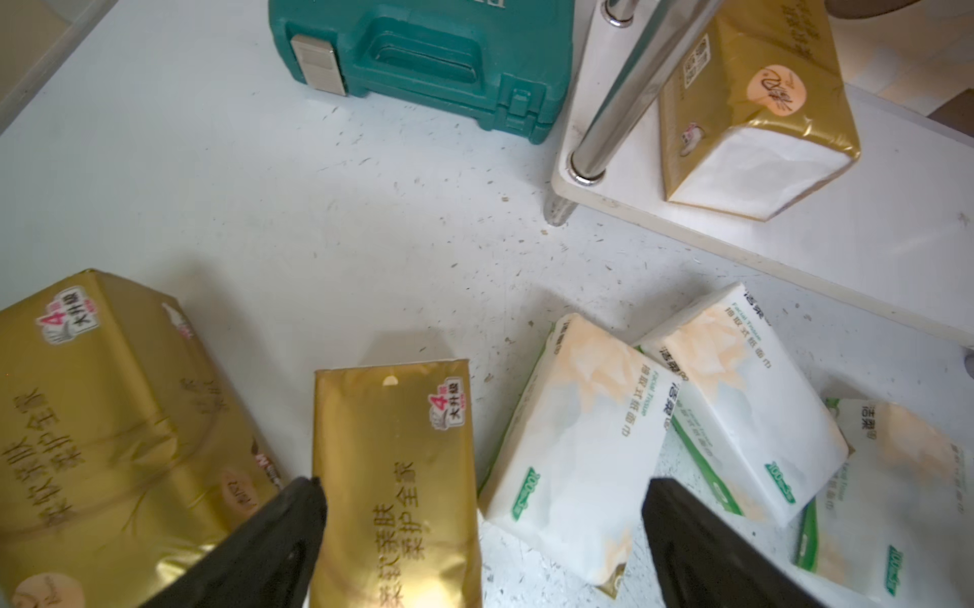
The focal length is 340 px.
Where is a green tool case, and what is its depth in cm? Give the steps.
Location: (472, 58)
Edge pixels: (290, 71), (570, 71)
Apparent span = 570 − 290 = 280 px
True span ≈ 23.3 cm
Distance from the camera = focal length × true span ÷ apparent span = 340 × 23.3 ÷ 280 = 28.3 cm
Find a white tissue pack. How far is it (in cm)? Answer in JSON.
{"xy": [566, 484], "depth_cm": 19.9}
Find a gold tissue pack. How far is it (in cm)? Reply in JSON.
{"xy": [137, 469], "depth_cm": 15.2}
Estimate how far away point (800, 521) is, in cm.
27.5
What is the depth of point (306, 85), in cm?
30.4
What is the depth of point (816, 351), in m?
0.319
